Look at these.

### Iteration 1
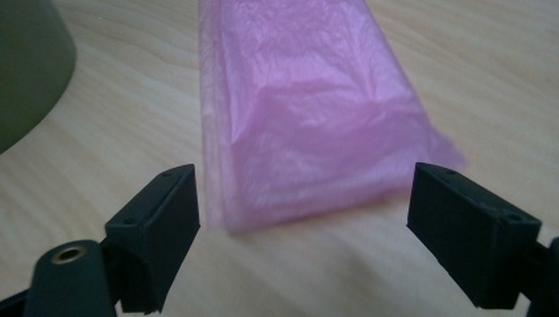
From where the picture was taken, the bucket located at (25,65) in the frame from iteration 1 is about 136 millimeters away.

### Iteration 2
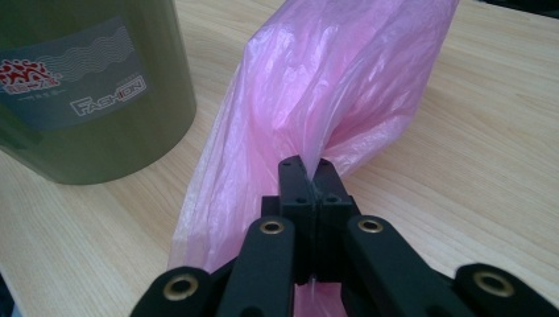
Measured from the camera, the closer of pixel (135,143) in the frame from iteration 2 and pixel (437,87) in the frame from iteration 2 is pixel (135,143) in the frame from iteration 2.
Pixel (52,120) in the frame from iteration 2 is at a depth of 178 millimeters.

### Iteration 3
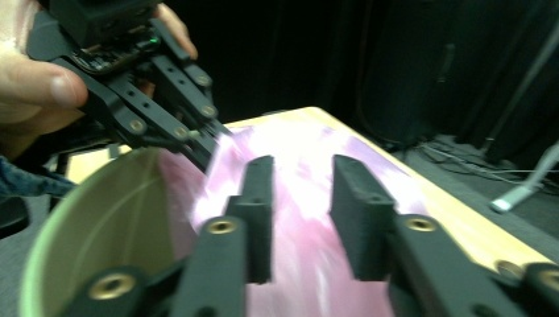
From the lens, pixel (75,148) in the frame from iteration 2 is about 201 millimeters away.
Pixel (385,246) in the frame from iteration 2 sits 63 millimeters from the camera.

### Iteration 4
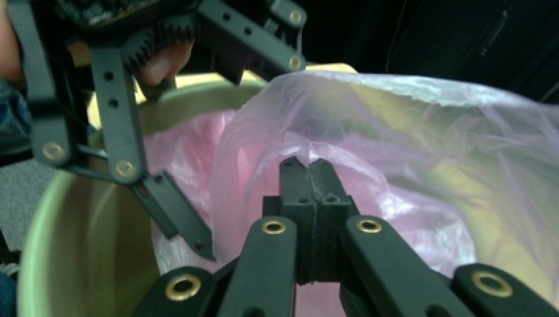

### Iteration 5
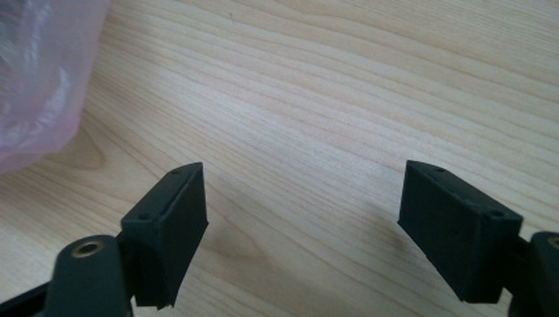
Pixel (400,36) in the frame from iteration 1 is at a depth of 197 millimeters.
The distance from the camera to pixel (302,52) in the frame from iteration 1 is 186 millimeters.
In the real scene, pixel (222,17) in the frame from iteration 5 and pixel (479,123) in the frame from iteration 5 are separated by 140 millimeters, point to point.
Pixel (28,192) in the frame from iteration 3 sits 200 millimeters from the camera.
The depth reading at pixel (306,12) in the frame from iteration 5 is 158 millimeters.
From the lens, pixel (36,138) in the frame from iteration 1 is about 147 millimeters away.
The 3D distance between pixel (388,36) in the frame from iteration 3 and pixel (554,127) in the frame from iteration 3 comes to 1136 millimeters.
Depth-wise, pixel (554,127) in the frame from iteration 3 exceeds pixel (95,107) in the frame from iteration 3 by 1489 millimeters.
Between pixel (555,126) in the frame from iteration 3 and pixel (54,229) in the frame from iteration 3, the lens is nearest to pixel (54,229) in the frame from iteration 3.
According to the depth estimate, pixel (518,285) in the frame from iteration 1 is 66 millimeters from the camera.
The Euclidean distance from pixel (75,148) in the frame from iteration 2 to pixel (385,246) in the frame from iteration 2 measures 218 millimeters.
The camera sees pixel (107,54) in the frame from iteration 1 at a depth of 180 millimeters.
